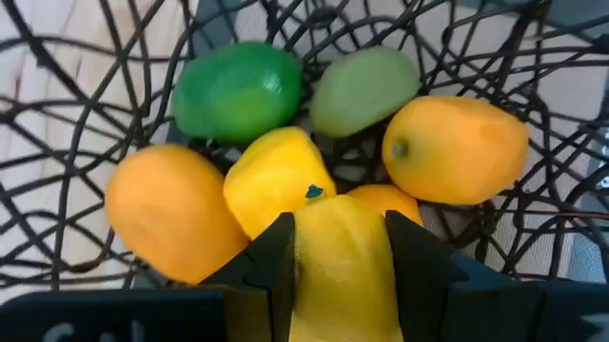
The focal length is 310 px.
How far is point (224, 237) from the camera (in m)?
0.141
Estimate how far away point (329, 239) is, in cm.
9.0
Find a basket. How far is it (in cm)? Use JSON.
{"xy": [527, 66], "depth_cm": 19.8}
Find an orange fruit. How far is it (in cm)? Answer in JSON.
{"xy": [382, 196], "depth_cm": 14.4}
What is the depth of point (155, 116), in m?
0.196
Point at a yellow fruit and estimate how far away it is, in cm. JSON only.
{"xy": [169, 218], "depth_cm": 13.5}
